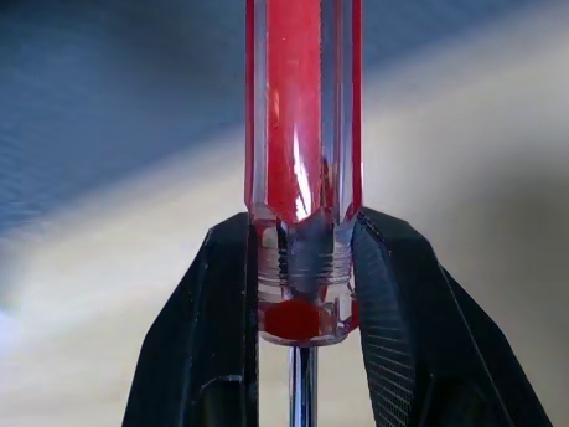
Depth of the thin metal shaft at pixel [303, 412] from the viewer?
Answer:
About 4.1 inches.
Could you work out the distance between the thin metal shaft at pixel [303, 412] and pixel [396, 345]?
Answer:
About 1.7 inches.
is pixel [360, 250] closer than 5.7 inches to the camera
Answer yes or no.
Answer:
Yes.
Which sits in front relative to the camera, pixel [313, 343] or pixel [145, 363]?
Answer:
Pixel [145, 363].
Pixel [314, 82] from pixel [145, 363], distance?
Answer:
About 2.2 inches.
